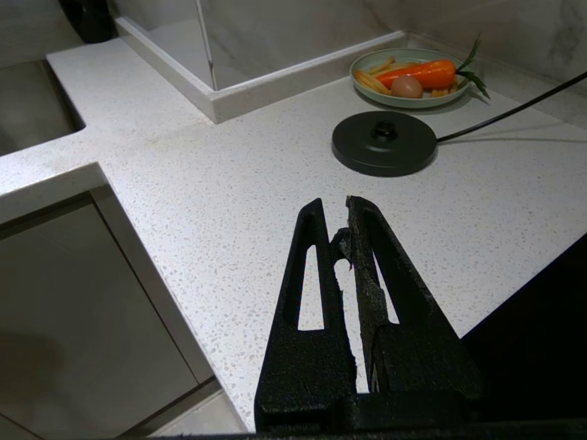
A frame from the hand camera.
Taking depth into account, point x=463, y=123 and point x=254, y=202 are 327 mm apart.
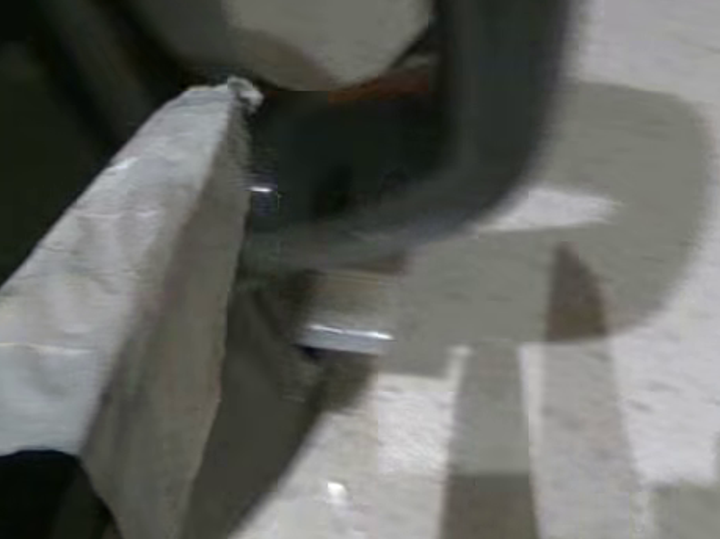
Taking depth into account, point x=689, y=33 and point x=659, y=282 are 96 mm apart.
